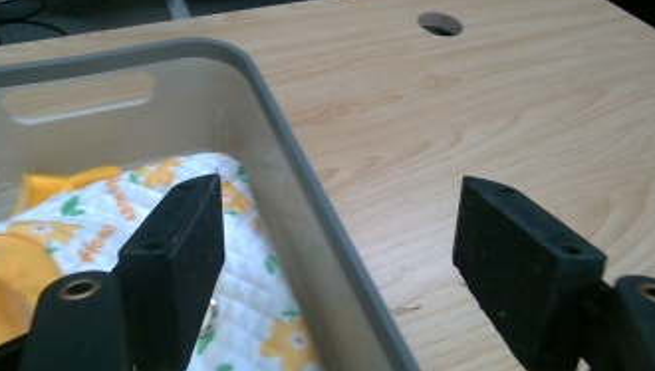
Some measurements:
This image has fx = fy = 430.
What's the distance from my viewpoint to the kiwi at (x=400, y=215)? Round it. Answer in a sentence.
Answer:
I don't see the kiwi anywhere in the frame.
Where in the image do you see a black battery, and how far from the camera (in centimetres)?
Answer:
I can't find the black battery in this picture.
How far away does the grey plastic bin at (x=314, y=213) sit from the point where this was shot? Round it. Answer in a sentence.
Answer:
The grey plastic bin at (x=314, y=213) is at a depth of 19 cm.
